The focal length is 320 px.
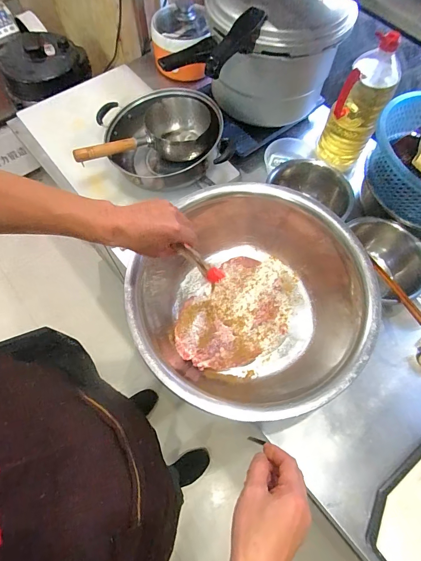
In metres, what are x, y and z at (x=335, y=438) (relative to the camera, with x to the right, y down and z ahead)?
(0.236, 0.297, 0.609)

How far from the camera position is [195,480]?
1.209 m

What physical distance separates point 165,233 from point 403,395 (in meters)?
0.548

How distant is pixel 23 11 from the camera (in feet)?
4.431

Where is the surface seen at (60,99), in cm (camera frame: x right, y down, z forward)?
(-42.8, -51.5, 92.2)

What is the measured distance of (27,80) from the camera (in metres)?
1.025

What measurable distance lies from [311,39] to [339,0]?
0.583ft

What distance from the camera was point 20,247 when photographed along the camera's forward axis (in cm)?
155.5

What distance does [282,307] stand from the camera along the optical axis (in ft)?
2.264

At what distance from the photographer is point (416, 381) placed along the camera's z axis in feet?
2.094

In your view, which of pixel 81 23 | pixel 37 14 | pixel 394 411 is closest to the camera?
pixel 394 411

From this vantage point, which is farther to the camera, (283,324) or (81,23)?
(81,23)

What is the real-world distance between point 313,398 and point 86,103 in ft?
3.069

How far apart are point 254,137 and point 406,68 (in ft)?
1.247

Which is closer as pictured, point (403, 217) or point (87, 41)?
point (403, 217)

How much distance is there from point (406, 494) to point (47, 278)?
1.525 metres

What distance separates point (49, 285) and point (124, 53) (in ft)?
3.354

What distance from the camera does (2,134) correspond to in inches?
55.66

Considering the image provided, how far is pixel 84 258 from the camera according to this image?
149.4cm

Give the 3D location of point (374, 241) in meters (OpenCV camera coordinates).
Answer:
(0.349, -0.082, 0.688)

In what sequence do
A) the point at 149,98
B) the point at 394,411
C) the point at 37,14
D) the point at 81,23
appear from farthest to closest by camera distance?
1. the point at 37,14
2. the point at 81,23
3. the point at 149,98
4. the point at 394,411

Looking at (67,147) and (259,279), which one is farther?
(67,147)

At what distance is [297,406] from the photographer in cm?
49.4
